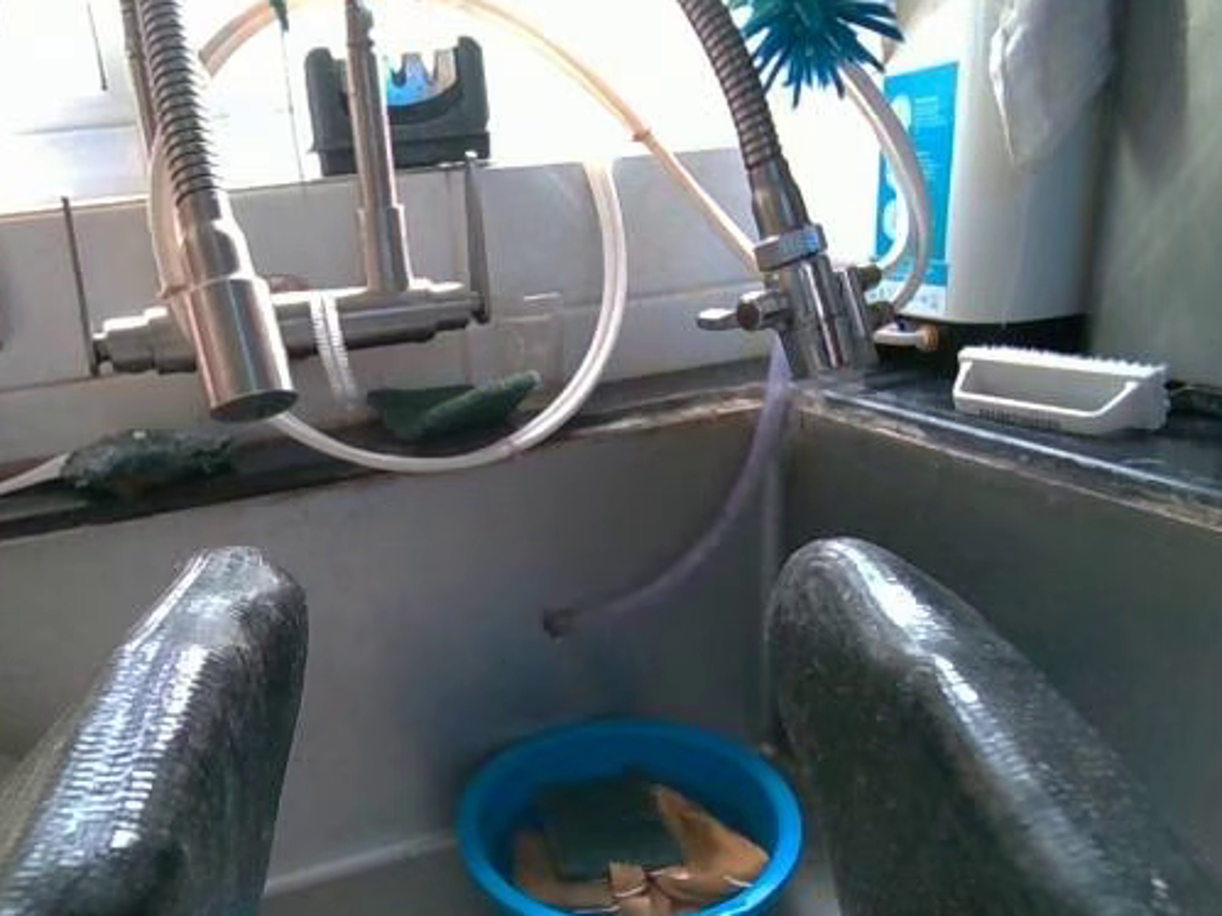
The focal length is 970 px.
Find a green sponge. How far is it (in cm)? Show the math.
Position in the image: (419, 412)
Edge pixels: (380, 418), (523, 400)
Span in the image = √((523 − 380)² + (418 − 400)²) = 144 px
Real span ≈ 7.3 cm
Depth = focal length × real span ÷ span in the image = 970 × 7.3 ÷ 144 = 49.2 cm
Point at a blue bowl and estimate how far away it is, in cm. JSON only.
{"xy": [713, 767], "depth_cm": 50.0}
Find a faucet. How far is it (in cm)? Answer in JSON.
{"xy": [228, 326], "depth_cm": 24.8}
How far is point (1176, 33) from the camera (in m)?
0.38
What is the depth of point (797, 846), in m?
0.43
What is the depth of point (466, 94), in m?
0.49
